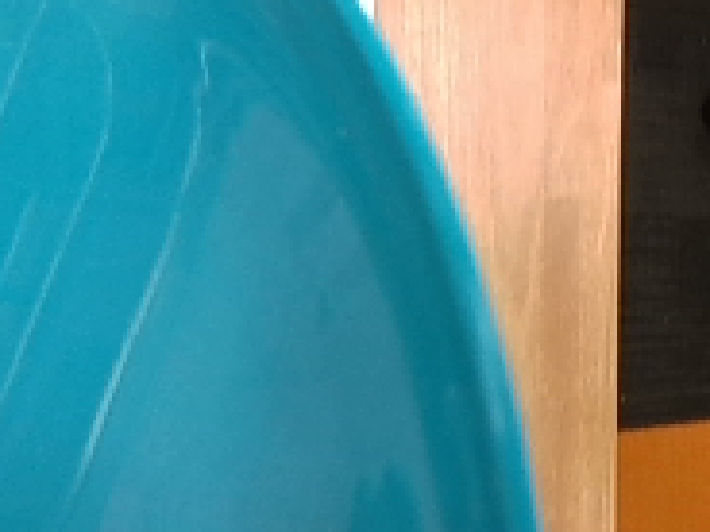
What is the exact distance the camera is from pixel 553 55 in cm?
45.2

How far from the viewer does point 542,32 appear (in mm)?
449

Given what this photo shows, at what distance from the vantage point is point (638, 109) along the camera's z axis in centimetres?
135.3

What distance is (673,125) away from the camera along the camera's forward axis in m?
1.375

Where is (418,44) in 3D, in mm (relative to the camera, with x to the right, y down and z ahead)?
(23, -80, 427)

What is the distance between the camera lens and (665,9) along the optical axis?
4.457 ft

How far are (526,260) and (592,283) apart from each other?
0.112 feet

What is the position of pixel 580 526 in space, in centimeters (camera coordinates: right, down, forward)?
(9.3, 10.7, 47.9)

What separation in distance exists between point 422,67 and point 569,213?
0.283ft

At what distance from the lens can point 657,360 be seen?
1400 millimetres

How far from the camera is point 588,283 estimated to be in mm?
470

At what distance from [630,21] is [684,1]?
0.272 feet

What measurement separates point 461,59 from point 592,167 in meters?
0.073

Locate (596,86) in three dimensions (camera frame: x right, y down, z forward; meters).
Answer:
(0.095, -0.071, 0.462)

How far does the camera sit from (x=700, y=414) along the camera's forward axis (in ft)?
4.695

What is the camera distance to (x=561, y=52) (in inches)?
17.87
